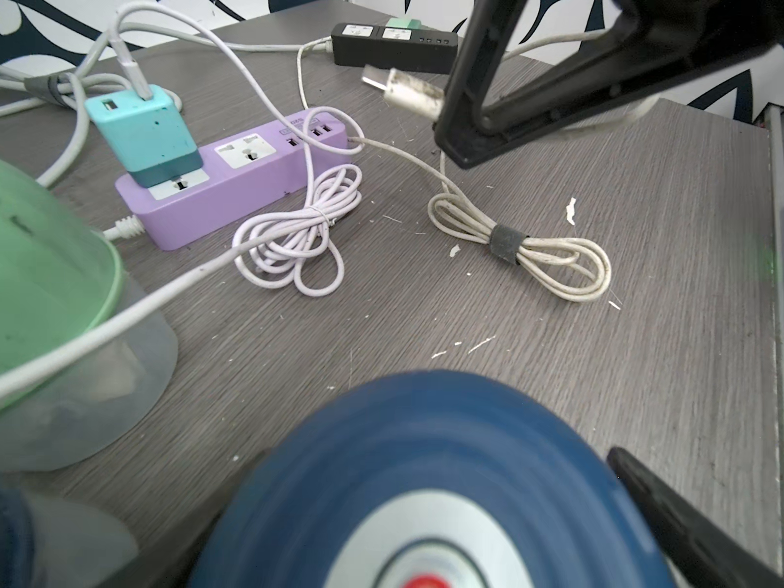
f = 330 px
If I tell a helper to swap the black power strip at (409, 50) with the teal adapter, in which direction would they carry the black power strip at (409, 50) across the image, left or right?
left

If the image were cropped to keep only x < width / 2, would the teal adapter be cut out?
no

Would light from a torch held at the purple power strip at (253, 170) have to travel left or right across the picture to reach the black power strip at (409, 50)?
right

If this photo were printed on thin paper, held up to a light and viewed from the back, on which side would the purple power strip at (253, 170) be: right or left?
right

